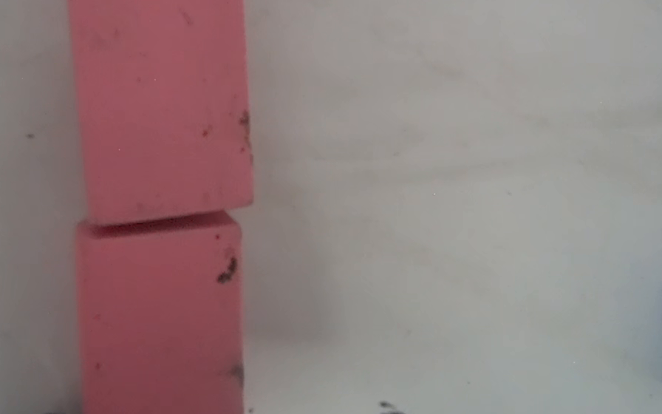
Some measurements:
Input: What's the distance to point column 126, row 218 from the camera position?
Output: It's roughly 73 mm from the lens.
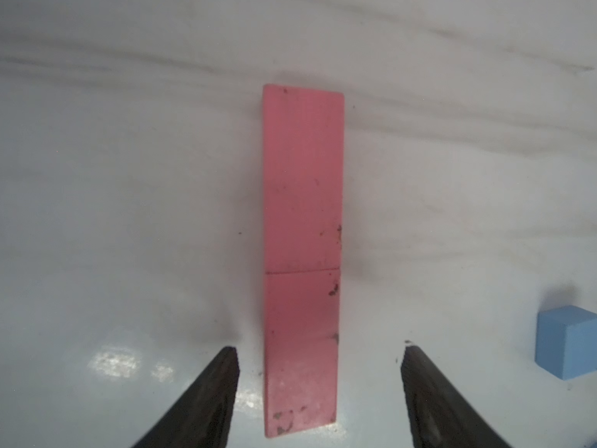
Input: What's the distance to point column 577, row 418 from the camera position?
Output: It's roughly 156 mm from the lens.
